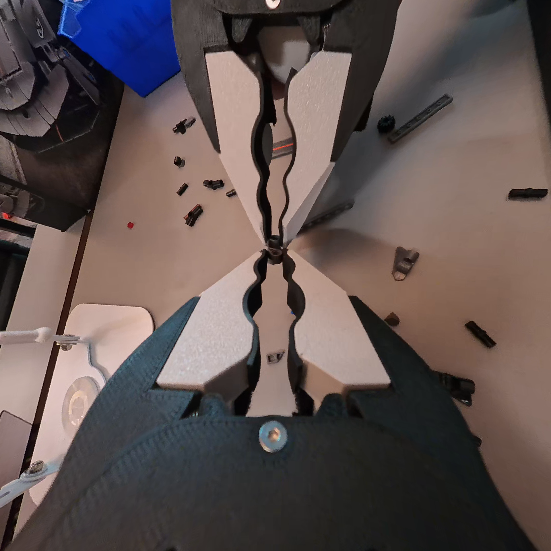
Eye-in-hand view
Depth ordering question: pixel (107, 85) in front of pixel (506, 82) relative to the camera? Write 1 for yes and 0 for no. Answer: 0
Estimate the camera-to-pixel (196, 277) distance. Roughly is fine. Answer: 24 cm
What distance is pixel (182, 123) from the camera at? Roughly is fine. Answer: 30 cm
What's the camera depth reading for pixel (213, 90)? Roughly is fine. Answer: 11 cm
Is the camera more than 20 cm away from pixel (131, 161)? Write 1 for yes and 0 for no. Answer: 1
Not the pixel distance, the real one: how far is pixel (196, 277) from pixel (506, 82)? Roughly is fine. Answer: 29 cm
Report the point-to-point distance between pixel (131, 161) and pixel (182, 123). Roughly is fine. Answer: 11 cm
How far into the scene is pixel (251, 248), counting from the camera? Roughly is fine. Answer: 22 cm
